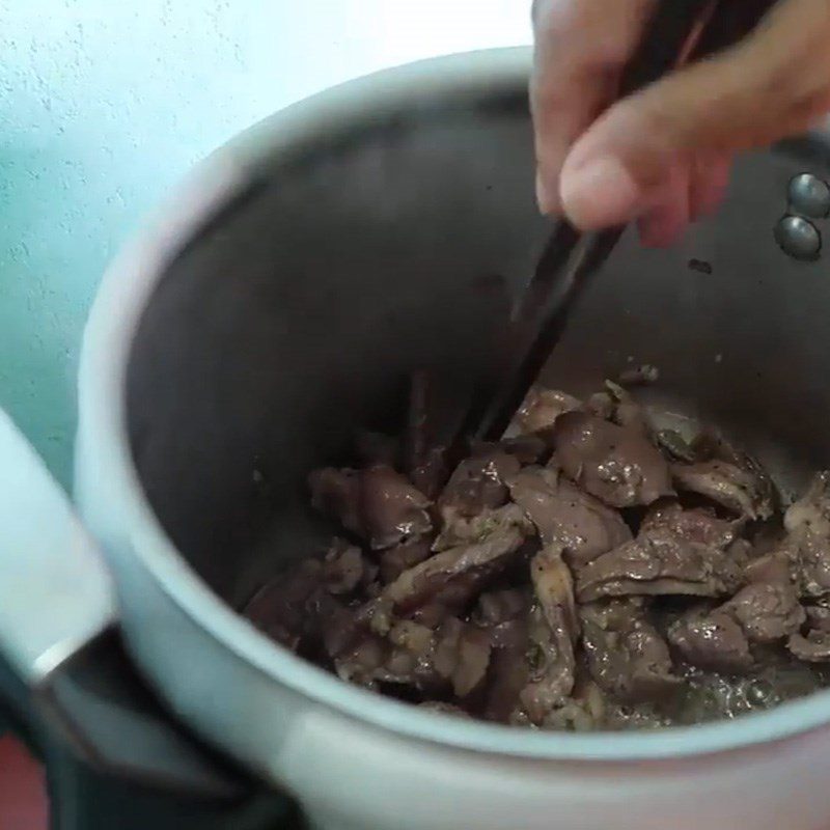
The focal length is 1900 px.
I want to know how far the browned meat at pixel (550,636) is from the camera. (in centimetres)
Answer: 51.0 centimetres, roughly.
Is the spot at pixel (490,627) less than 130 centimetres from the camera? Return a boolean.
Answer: true
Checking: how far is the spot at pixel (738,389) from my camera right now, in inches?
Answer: It's roughly 23.3 inches from the lens.
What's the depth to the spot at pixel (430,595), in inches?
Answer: About 20.7 inches from the camera.
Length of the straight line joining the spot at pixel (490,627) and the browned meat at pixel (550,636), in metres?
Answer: roughly 0.023 metres
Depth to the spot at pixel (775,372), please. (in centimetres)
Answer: Somewhere near 57.9 centimetres.
